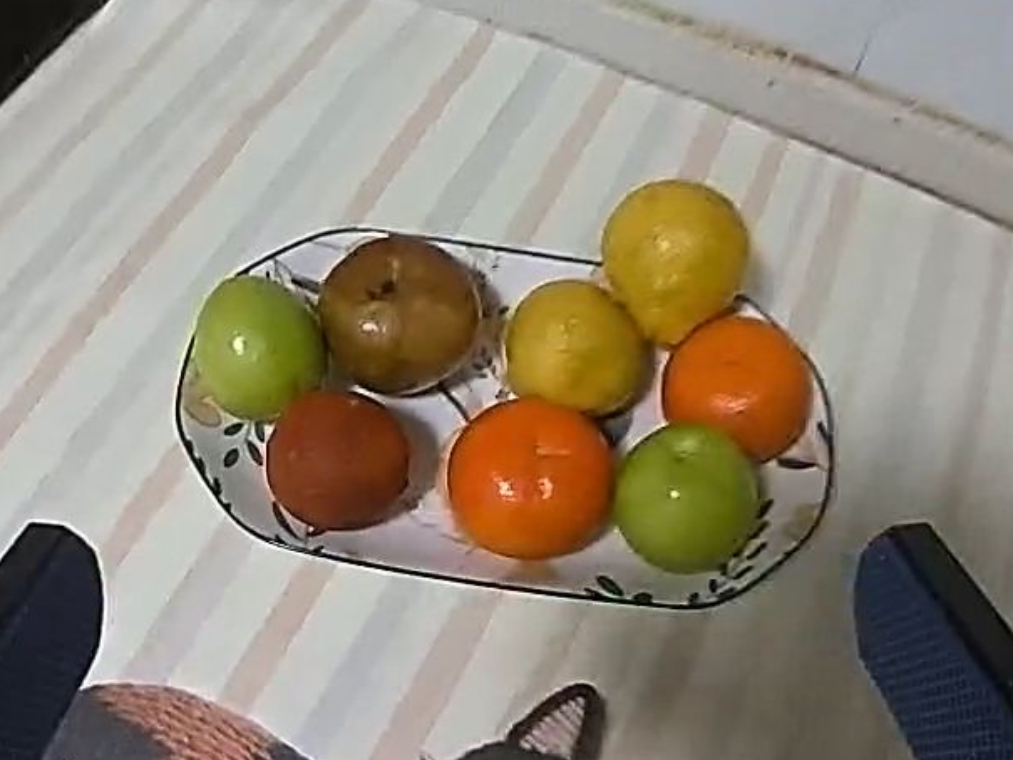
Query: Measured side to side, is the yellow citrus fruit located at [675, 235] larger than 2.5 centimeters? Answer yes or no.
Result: Yes.
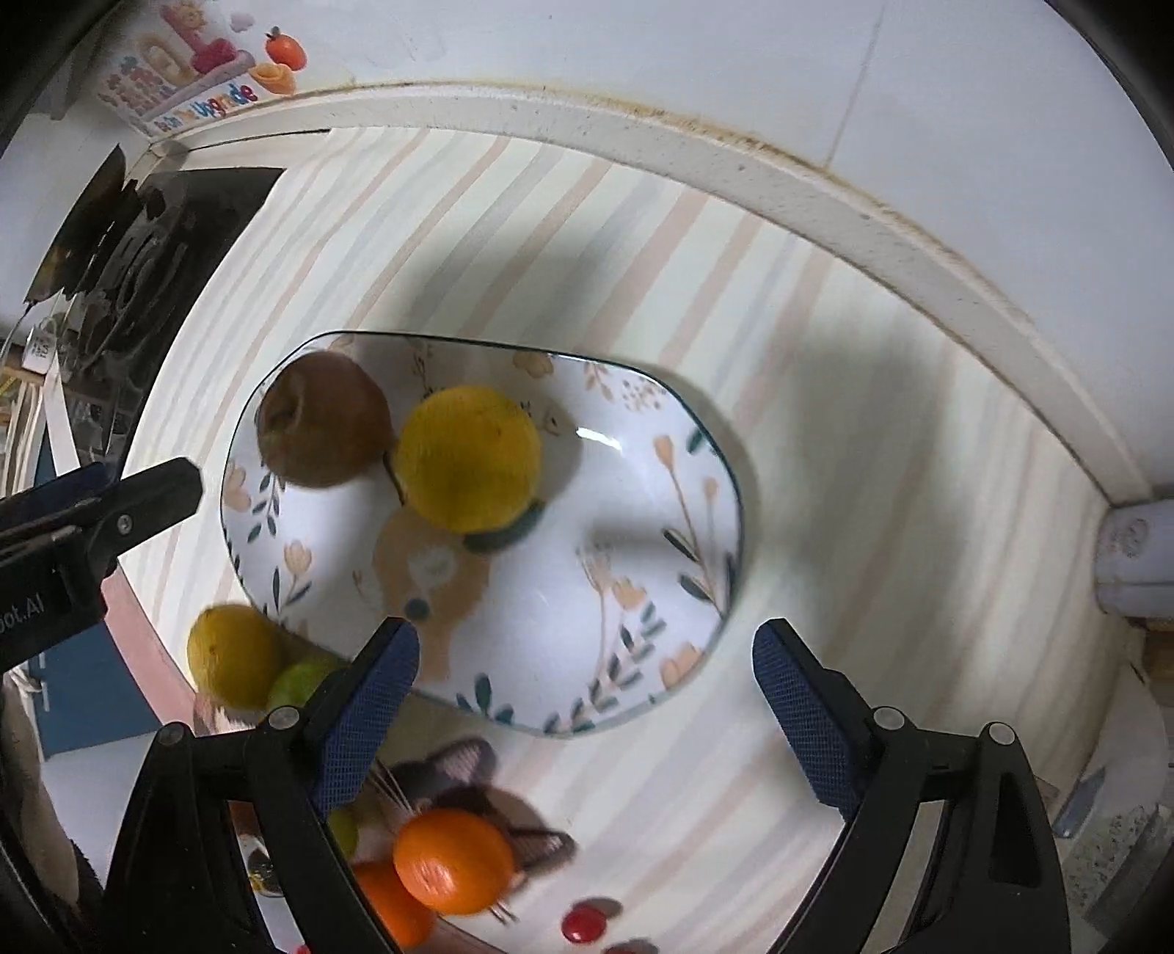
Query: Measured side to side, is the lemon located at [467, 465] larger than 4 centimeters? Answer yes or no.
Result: Yes.
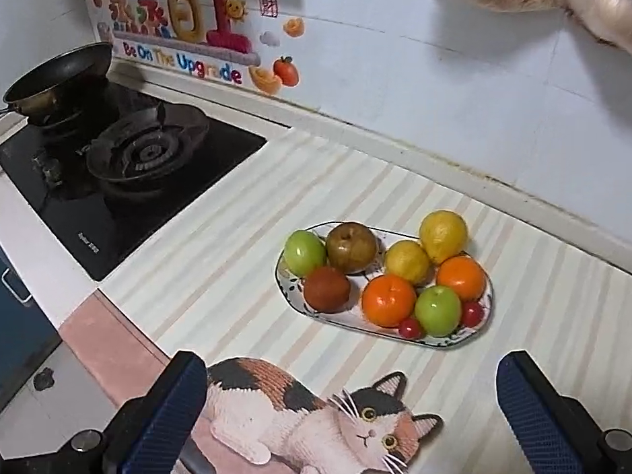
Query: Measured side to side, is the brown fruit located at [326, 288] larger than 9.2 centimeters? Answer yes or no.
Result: No.
